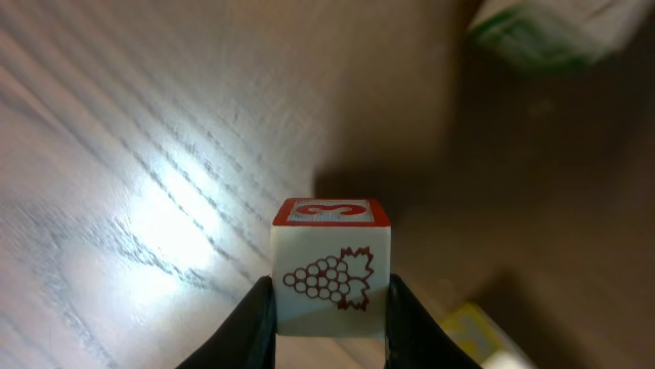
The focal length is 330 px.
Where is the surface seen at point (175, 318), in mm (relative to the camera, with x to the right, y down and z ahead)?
(-55, 50, 123)

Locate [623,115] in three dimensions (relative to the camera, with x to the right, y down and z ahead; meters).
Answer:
(0.098, -0.022, 0.108)

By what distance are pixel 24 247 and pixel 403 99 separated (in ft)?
0.464

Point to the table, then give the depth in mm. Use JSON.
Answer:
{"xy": [154, 154], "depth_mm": 110}

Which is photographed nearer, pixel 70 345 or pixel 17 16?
pixel 17 16

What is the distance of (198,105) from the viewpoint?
0.106 m

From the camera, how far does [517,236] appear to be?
11.6 cm

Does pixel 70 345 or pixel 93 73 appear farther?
pixel 70 345

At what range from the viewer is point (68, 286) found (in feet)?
0.393

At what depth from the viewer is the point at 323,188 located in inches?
4.43

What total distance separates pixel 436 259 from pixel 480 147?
1.65 inches

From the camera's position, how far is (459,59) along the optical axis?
10.4 centimetres

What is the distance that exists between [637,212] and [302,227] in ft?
0.390

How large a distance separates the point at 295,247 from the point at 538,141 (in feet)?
0.288

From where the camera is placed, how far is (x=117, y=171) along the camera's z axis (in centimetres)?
11.1

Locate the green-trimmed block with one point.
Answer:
(541, 30)

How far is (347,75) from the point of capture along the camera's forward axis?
105 mm

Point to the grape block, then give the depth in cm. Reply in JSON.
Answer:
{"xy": [330, 260], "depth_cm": 8.4}

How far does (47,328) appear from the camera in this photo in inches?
4.86
